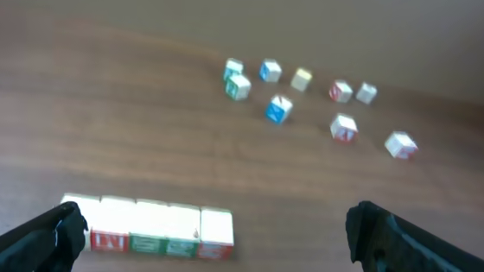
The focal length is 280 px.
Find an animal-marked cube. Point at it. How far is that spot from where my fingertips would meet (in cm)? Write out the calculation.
Where the fingertips would meet: pixel (217, 216), depth ≈ 9.5 cm
Animal-marked cube: pixel (216, 245), depth ≈ 24.6 cm
Forward = object depth - fingertip depth = 24.6 - 9.5 = 15.1 cm
Right of the fingertips ≈ -0.2 cm
Down from the fingertips ≈ 7.9 cm
Total distance = sqrt(forward^2 + right^2 + down^2) = sqrt(15.1^2 + (-0.2)^2 + 7.9^2) = 17.0 cm
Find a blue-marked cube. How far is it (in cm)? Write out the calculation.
Location: (280, 107)
Opposite edges: (272, 121), (285, 97)
Size in pixels = sqrt((285 - 272)^2 + (121 - 97)^2) = 27 px
Actual size ≈ 4.4 cm
Depth = focal length * actual size / size in pixels = 280 * 4.4 / 27 = 45.6 cm
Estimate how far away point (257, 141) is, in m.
0.41
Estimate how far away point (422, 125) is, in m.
0.60
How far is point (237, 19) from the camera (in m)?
0.58
